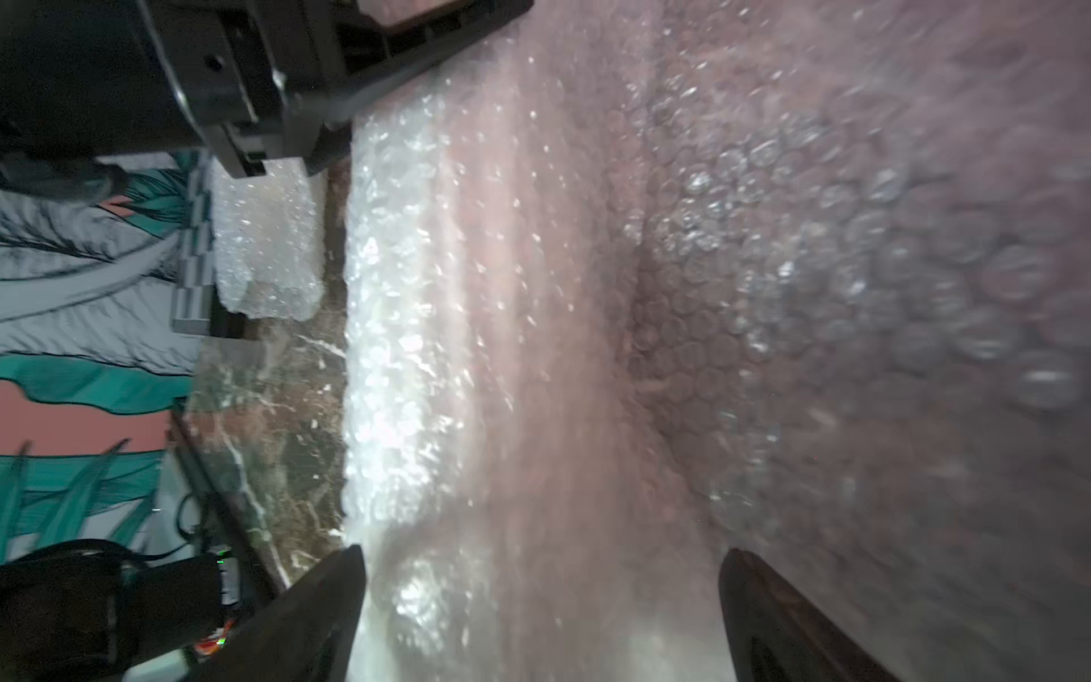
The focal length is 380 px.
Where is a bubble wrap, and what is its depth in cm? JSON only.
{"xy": [267, 211], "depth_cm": 26.2}
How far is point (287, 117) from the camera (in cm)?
9.7
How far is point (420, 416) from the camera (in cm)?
9.7
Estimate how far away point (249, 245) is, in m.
0.261
